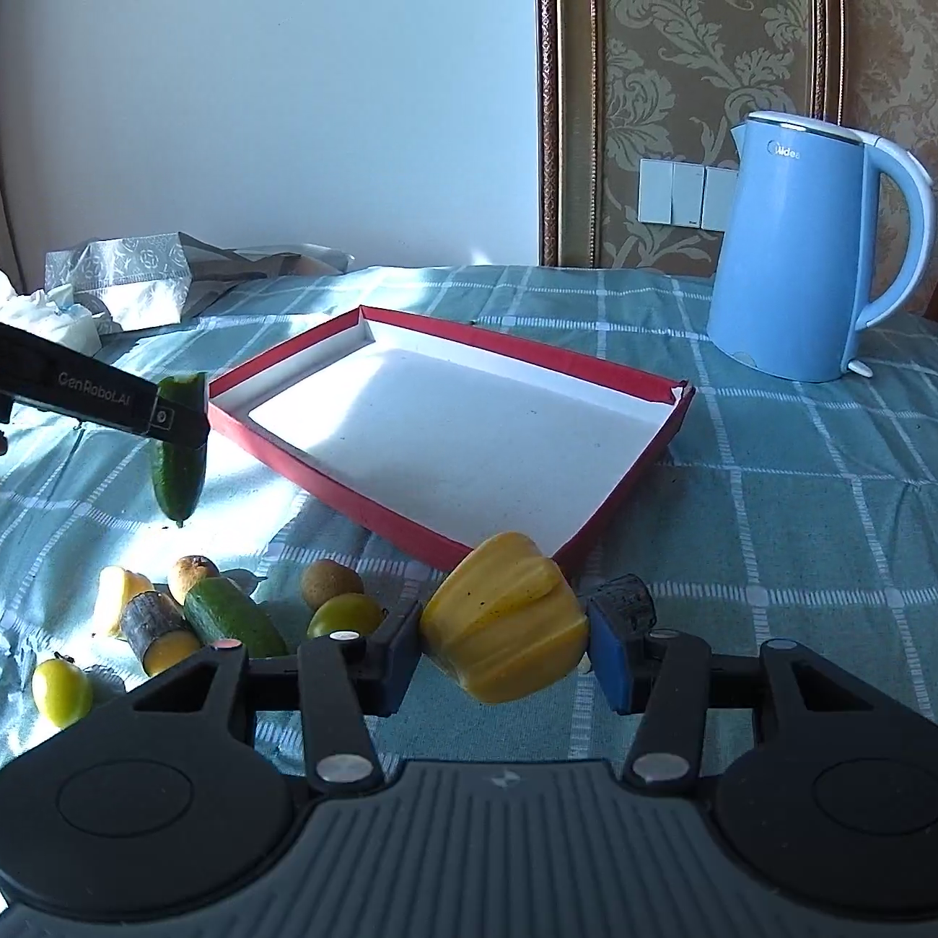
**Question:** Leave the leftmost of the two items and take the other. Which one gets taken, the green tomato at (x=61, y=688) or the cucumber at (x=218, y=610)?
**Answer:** the cucumber

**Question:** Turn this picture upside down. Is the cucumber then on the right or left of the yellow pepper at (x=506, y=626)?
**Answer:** right

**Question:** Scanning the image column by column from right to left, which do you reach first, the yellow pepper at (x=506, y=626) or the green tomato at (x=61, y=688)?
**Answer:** the yellow pepper

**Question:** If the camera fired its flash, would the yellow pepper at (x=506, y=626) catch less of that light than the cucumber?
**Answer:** no

